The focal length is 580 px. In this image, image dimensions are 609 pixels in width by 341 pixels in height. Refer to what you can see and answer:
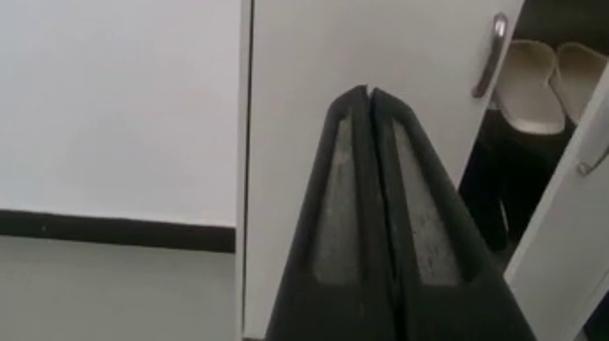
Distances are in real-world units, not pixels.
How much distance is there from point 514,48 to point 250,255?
1.338 feet

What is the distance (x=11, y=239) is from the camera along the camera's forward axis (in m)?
1.123

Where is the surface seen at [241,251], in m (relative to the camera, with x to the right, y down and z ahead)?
(-0.077, 0.099, 0.726)

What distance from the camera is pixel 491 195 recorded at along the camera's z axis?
32.67 inches

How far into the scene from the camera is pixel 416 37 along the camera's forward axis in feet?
1.718

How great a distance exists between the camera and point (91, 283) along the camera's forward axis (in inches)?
42.28

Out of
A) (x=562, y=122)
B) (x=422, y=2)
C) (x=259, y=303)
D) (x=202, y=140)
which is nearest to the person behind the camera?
(x=422, y=2)

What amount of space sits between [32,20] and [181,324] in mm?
556

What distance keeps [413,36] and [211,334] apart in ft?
2.305

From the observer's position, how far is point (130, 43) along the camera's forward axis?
0.844 m

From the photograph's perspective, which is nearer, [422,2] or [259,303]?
[422,2]

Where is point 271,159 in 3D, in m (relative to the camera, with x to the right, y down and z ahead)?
(-0.035, -0.012, 0.621)

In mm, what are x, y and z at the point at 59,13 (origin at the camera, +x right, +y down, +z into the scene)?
(-347, -223, 815)

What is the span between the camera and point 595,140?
0.489 meters

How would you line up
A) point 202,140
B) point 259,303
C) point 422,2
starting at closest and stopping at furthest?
point 422,2 < point 259,303 < point 202,140

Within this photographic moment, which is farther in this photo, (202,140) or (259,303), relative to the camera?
(202,140)

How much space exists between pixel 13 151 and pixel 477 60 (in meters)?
0.798

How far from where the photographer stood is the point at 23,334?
1000mm

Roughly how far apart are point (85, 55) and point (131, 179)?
0.253m

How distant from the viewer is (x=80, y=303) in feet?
3.440

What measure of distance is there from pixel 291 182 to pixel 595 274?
411 mm

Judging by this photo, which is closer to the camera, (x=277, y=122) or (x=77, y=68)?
(x=277, y=122)

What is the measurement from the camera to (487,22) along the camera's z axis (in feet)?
1.683
